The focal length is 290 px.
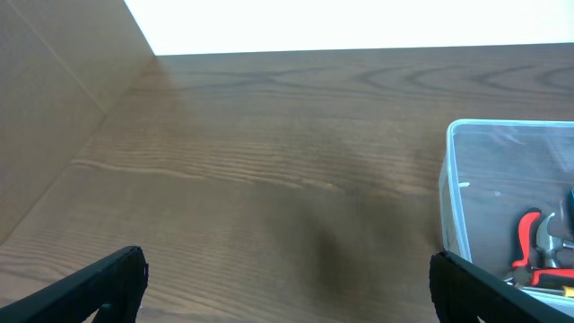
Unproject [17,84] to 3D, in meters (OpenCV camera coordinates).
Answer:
(-0.422, -0.120, 0.447)

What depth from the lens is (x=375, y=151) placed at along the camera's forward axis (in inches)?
17.34

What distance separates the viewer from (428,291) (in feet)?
1.029

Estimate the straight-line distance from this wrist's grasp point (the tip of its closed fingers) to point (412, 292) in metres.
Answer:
0.280

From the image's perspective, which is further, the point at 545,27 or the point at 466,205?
the point at 545,27

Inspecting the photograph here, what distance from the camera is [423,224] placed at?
35.9cm

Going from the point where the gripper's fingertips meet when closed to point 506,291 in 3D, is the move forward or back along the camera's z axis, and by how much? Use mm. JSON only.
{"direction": "back", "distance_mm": 29}

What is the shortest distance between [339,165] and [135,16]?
1.948 feet

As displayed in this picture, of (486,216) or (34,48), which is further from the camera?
(34,48)

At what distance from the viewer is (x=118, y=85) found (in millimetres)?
640

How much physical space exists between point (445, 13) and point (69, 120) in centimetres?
70.9

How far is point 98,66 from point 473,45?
741mm

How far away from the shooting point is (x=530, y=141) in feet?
1.073

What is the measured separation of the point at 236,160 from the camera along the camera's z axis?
0.477 meters

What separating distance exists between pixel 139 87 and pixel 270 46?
0.313m

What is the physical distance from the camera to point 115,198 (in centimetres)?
46.9

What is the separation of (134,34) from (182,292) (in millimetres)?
603

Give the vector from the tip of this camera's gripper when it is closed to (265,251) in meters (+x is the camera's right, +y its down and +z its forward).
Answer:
(-0.030, 0.081, 0.277)

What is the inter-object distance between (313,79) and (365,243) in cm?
34.1

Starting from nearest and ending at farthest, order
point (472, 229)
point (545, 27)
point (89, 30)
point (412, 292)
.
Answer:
point (412, 292), point (472, 229), point (545, 27), point (89, 30)

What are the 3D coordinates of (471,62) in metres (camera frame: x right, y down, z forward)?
(0.330, -0.181, 0.524)

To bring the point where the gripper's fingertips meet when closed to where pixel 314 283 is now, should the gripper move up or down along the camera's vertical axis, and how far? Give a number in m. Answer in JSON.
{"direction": "down", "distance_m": 0.108}

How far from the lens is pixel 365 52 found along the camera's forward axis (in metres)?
0.593

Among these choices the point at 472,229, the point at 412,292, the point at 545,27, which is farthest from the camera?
the point at 545,27

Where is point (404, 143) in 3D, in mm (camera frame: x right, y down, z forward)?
(173, -28, 441)

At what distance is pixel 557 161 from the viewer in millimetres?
367

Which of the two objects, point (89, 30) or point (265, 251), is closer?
point (265, 251)
